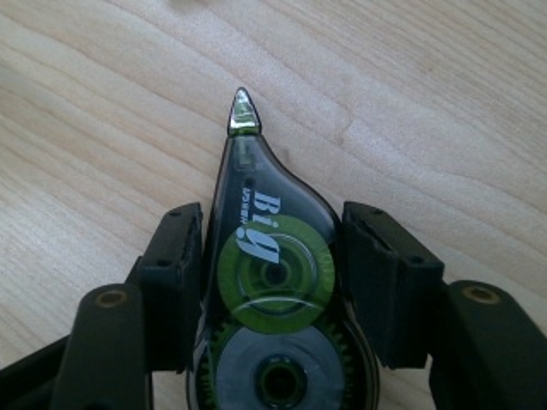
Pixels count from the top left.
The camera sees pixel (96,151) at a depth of 0.108 meters.
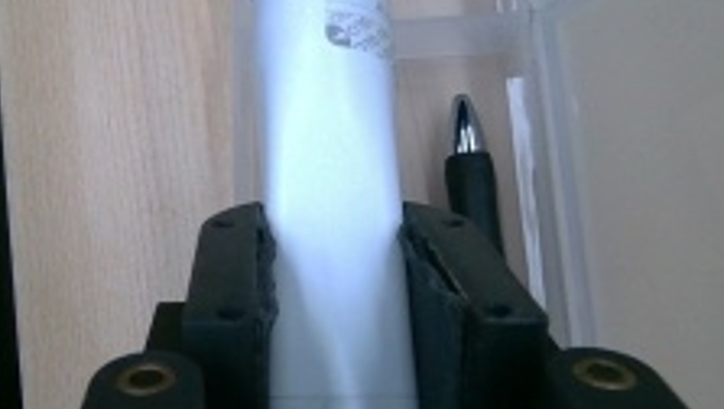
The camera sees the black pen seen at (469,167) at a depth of 0.174 meters.
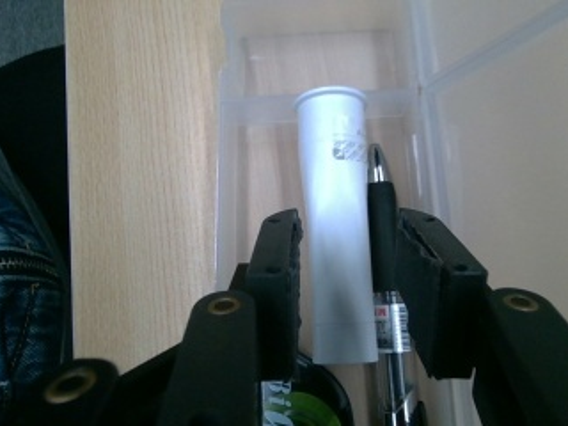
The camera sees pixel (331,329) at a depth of 0.120 meters.
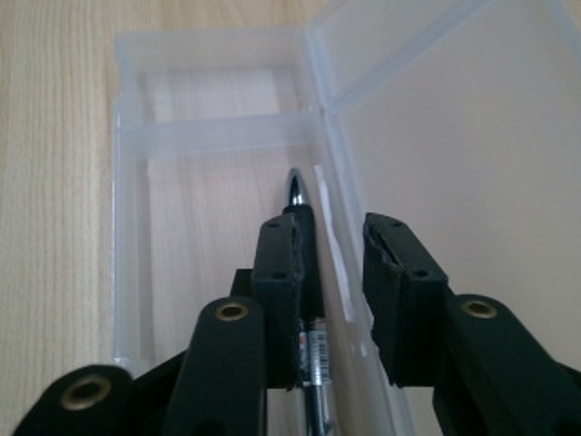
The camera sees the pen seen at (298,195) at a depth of 0.145 meters.
